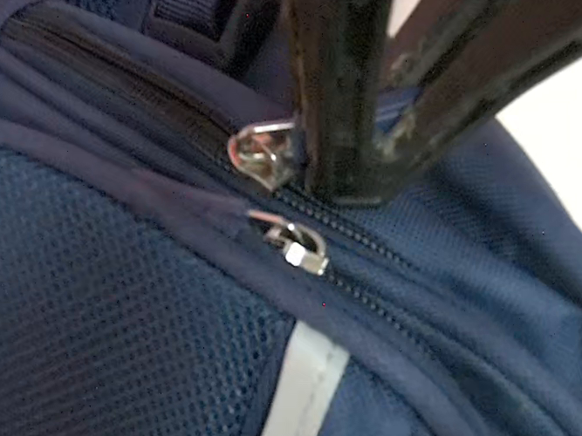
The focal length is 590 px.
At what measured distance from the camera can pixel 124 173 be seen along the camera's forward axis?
0.360 feet

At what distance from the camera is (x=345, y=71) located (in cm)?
8.6

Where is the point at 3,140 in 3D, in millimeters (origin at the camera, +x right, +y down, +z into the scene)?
(-56, -13, 116)

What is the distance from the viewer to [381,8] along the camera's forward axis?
0.081 m

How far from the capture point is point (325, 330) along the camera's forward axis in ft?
0.306

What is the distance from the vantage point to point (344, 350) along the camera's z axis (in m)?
0.092

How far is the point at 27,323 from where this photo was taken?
10.8 cm

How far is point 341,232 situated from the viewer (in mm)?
107

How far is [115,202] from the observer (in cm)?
10.8

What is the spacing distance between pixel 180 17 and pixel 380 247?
76mm

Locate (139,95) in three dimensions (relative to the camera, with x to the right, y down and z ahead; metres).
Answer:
(-0.030, -0.022, 0.121)

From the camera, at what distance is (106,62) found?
125 millimetres

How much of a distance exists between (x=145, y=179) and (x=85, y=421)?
0.042 metres

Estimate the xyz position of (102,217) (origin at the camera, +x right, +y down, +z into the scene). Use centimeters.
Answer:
(-3.4, 0.0, 10.8)
